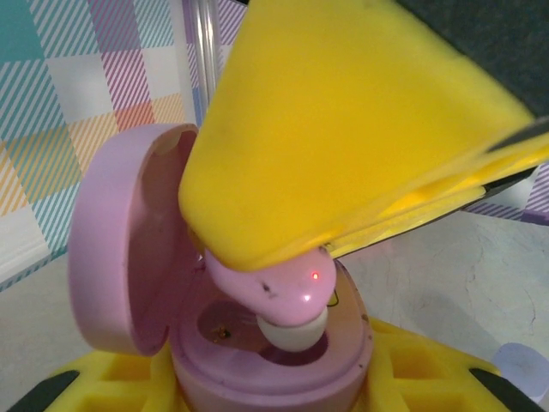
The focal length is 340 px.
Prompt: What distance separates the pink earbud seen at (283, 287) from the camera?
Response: Its depth is about 4.7 cm.

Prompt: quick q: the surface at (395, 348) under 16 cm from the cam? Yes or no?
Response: Yes

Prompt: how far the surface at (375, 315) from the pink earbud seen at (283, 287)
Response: Close to 36.4 cm.

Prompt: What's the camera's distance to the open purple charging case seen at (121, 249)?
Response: I'd estimate 4.1 cm.

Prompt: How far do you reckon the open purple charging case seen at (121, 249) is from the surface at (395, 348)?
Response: 5.6 cm or so.

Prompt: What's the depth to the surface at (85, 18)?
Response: Maybe 48.4 cm.

